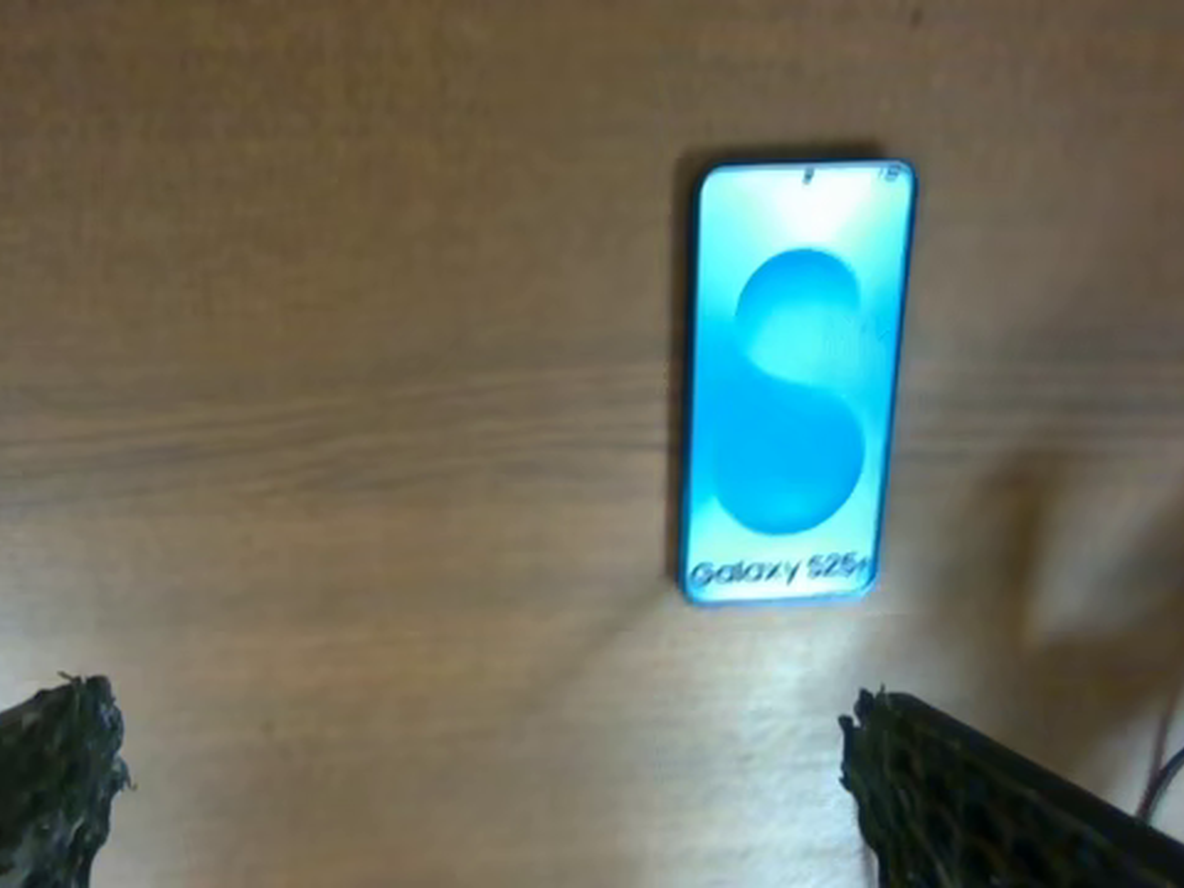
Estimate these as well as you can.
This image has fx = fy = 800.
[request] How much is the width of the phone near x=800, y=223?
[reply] Roughly 7.4 cm
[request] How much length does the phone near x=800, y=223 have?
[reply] Roughly 15.6 cm
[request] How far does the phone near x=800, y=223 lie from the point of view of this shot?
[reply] Roughly 26.5 cm
